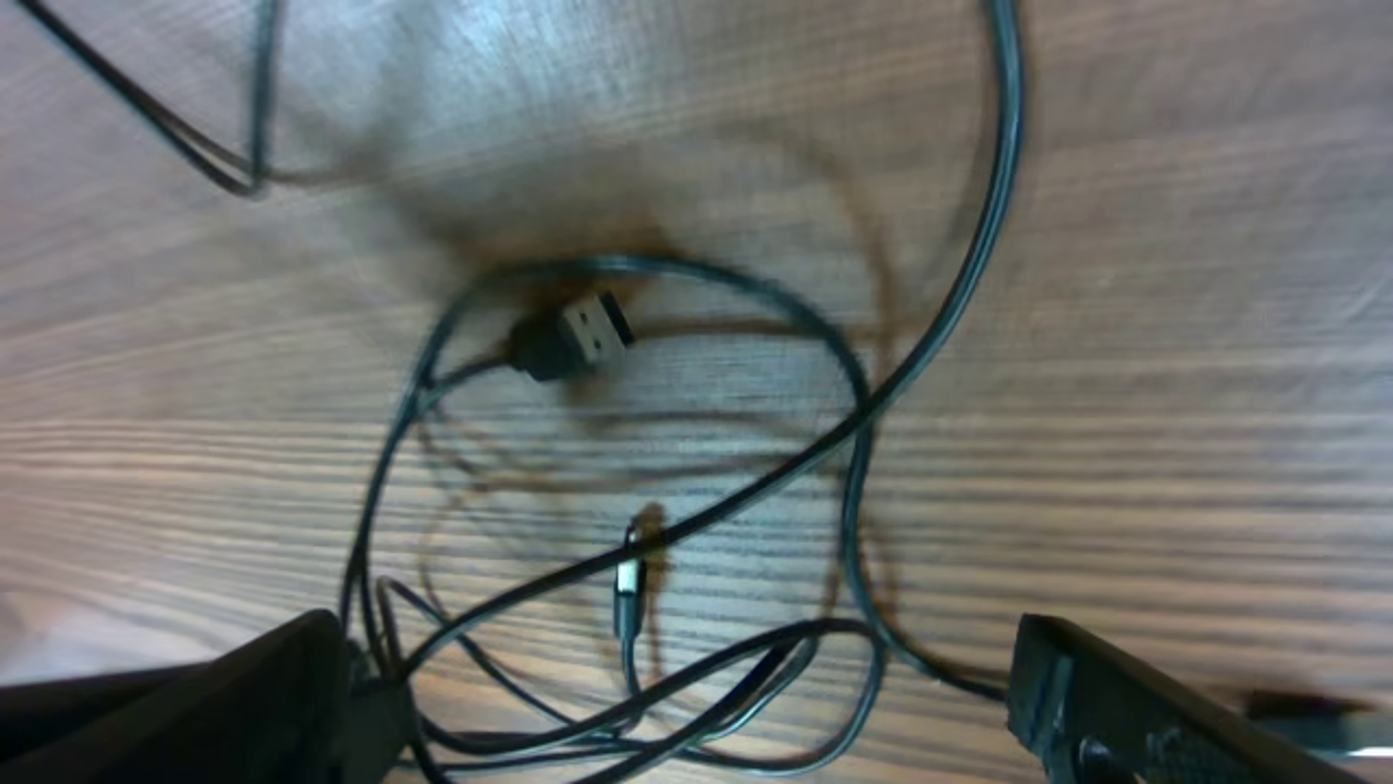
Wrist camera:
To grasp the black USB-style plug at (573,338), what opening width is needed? 1.5 cm
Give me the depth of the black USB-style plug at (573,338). 14.8 cm
